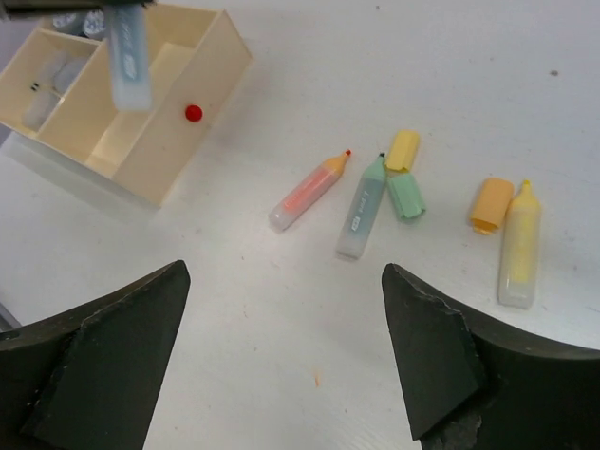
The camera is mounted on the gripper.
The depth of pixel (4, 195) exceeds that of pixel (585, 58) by 225 millimeters.
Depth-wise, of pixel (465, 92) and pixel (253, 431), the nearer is pixel (253, 431).
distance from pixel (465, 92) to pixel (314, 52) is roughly 182 millimeters
